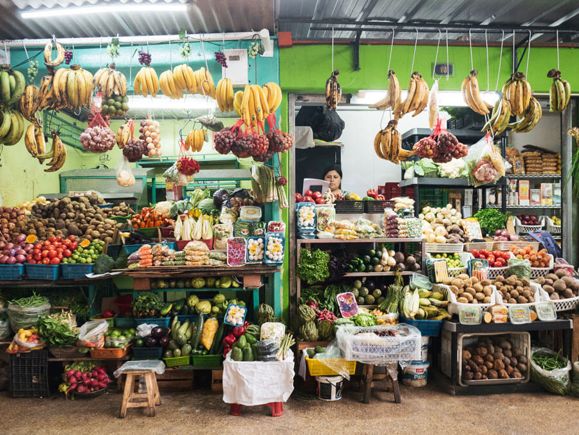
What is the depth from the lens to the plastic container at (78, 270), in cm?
406.2
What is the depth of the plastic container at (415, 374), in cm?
397.3
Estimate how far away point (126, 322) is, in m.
4.09
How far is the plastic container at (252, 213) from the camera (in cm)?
440.6
